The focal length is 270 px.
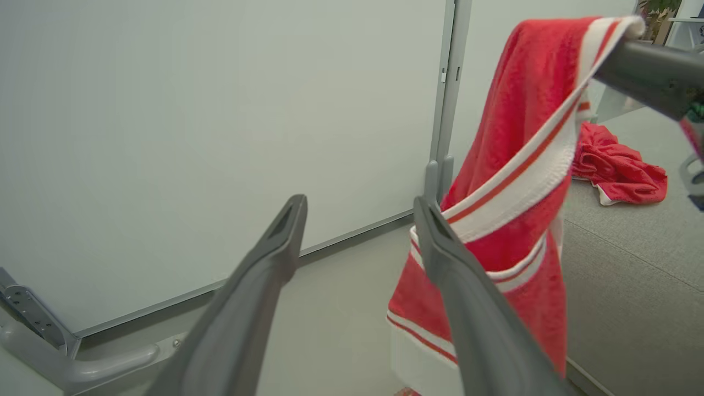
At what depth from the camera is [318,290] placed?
671 millimetres

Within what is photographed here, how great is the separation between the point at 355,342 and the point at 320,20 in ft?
2.051

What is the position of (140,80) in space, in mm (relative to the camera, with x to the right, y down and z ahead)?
(-310, -160, 384)

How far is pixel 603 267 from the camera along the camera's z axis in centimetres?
35.4

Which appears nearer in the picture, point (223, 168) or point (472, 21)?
point (223, 168)

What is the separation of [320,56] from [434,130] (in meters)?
0.377

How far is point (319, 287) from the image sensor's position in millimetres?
677

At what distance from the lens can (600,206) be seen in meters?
0.391

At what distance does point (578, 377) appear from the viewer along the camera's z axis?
0.409 meters

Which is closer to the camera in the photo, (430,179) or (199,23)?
(199,23)

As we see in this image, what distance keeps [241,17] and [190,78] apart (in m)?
0.124

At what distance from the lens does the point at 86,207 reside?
0.418 meters

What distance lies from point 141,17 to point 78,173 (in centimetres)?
25.1

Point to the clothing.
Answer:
[511,165]

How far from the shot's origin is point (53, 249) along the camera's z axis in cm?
41.7

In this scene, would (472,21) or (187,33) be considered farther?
(472,21)

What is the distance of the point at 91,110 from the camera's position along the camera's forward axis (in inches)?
14.57

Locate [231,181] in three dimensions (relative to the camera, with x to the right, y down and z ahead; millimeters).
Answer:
(-233, -15, 521)
